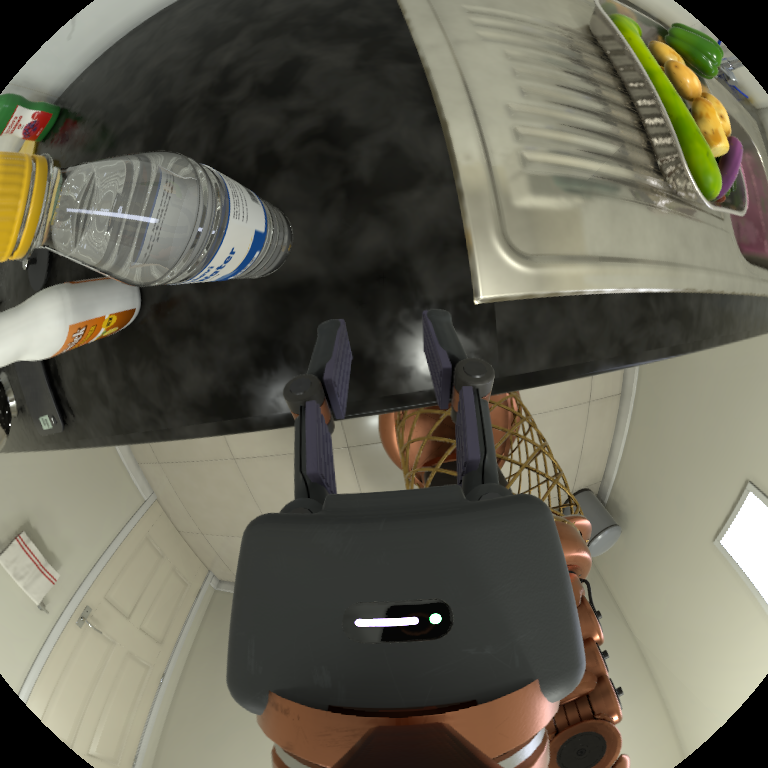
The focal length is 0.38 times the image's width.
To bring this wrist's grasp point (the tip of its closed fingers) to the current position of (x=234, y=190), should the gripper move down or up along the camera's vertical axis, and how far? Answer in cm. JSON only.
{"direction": "up", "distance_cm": 8.0}

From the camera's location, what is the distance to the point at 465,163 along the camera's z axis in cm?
18.3

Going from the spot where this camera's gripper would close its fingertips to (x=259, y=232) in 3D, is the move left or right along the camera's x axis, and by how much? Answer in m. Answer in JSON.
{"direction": "left", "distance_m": 0.073}

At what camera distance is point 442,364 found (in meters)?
0.106

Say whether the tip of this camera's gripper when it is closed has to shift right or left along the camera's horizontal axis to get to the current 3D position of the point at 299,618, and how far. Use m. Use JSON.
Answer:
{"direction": "left", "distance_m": 0.017}

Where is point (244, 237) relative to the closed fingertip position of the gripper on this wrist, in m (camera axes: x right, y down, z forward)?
(-0.075, -0.062, -0.008)

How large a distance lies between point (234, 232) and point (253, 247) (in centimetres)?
2.8

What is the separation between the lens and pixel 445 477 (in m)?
0.939

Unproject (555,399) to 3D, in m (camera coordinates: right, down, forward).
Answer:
(0.799, 0.072, 1.189)

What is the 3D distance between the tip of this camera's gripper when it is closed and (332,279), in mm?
118

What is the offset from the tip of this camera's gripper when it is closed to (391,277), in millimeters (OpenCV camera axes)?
(5, -70, 86)

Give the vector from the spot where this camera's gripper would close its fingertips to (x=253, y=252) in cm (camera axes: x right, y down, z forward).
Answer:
(-7.8, -6.2, 1.2)

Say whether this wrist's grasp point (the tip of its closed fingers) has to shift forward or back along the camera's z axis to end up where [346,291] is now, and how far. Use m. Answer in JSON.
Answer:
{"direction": "forward", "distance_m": 0.090}

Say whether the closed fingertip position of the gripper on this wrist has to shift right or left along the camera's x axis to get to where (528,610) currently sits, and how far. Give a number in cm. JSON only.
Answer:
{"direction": "right", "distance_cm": 2.4}

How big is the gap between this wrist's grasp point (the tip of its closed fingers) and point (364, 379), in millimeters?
118

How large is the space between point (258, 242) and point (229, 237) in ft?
0.115

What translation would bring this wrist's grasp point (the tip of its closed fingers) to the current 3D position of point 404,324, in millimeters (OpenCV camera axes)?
(16, -33, 99)

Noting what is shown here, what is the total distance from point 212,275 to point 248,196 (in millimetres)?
48

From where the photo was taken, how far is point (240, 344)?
0.239 meters

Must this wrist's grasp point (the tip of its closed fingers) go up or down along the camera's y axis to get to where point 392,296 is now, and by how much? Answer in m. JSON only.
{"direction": "up", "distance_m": 0.055}
